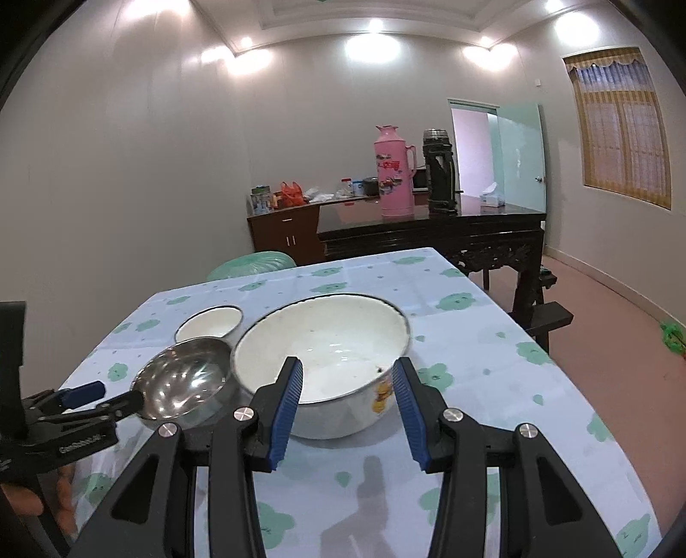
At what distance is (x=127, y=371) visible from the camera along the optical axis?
0.304 metres

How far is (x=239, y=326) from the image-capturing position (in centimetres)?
31.3

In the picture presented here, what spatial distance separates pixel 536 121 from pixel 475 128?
35.89 inches

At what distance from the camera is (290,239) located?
2.653 meters

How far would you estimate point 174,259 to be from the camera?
1.158 m

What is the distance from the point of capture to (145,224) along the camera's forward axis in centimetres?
90.9

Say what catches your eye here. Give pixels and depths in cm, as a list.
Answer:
- large white bowl (326, 352): 31.2 cm

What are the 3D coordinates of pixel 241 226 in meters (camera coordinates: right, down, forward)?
(-0.980, -0.653, 2.272)

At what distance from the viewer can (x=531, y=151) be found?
2.182 metres

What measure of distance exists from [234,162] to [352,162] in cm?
128.6

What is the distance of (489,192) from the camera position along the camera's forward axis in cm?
101.8

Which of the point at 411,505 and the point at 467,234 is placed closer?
the point at 411,505

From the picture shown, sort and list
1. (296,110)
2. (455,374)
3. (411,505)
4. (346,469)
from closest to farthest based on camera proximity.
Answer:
1. (411,505)
2. (346,469)
3. (455,374)
4. (296,110)

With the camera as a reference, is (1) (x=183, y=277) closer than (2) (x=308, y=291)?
No

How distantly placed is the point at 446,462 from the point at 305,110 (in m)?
3.158

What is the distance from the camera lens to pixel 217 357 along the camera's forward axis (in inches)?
9.68

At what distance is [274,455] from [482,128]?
3933mm

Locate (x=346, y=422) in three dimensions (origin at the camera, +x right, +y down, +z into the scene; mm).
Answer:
(1, 90, 174)
